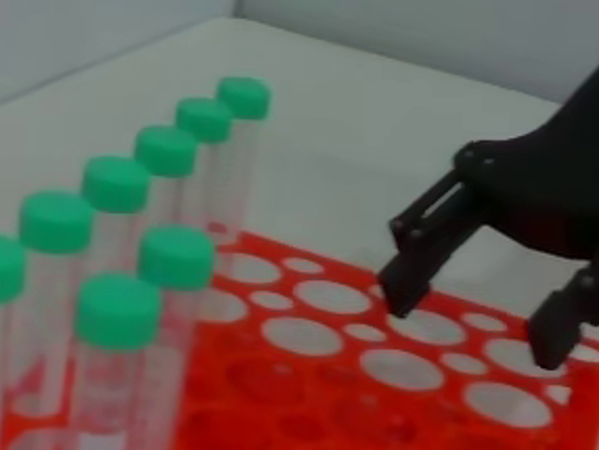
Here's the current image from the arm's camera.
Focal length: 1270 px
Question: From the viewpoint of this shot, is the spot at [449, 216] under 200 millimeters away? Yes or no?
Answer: No

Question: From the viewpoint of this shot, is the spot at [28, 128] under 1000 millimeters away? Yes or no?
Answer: Yes

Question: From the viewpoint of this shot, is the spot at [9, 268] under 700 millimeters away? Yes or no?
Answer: Yes

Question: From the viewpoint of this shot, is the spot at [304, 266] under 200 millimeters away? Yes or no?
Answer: No

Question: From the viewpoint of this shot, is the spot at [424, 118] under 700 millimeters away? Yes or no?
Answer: No

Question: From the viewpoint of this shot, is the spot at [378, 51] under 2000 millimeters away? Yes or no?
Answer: Yes

